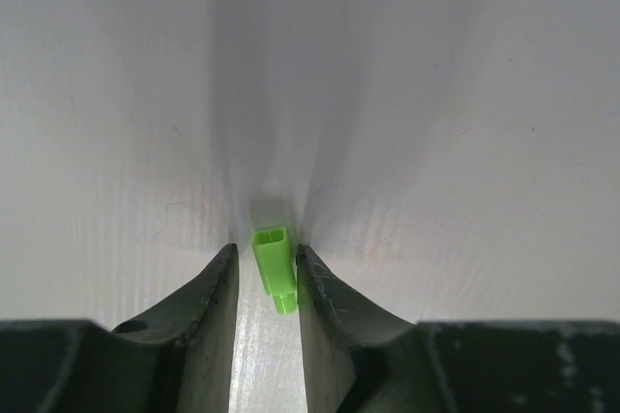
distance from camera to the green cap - 14 centimetres.
